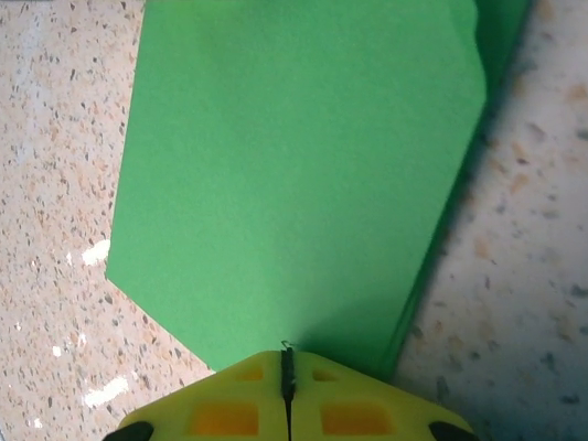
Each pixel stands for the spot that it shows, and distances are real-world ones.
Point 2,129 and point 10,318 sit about 0.086m from each other.
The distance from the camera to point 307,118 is 0.086m.
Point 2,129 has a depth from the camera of 0.184m.
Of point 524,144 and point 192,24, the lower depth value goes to point 524,144.
